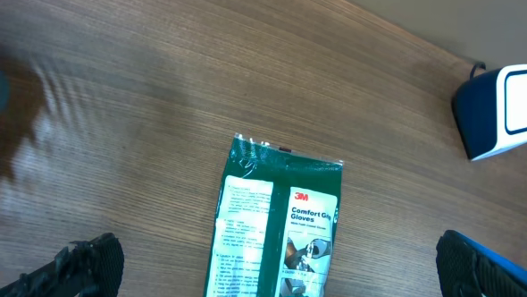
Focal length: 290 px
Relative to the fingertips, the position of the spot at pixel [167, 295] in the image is lower.
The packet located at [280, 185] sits 0.225 m from the gripper's fingertips.
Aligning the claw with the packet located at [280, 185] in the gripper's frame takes 0.006 m left and 0.107 m down.
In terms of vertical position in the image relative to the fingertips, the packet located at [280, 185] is further up.
